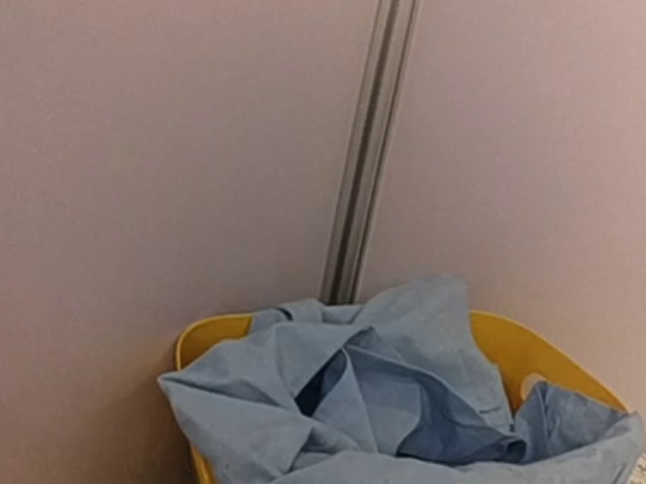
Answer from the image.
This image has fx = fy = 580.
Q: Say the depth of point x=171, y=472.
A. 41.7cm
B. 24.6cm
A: A
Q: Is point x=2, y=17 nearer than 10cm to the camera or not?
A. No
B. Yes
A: A
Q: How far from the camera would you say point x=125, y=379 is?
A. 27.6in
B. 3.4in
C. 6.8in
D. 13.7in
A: D
